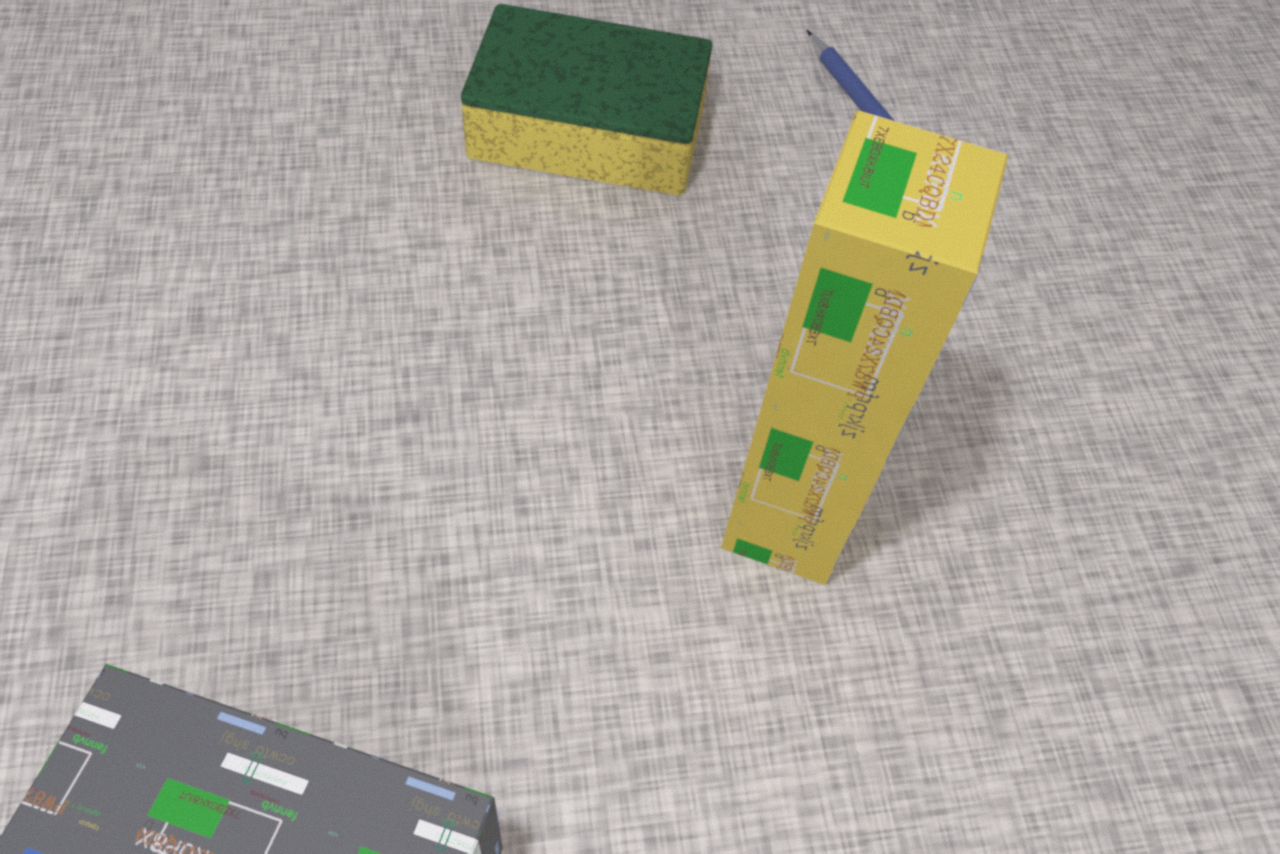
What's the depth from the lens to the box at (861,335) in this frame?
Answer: 32.0 cm.
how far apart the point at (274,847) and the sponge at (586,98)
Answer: 35.8 cm.
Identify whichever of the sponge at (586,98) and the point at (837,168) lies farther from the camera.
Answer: The sponge at (586,98).
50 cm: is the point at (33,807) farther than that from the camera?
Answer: No.
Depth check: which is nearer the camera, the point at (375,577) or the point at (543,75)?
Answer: The point at (375,577).
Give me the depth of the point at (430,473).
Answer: 46.2 cm.
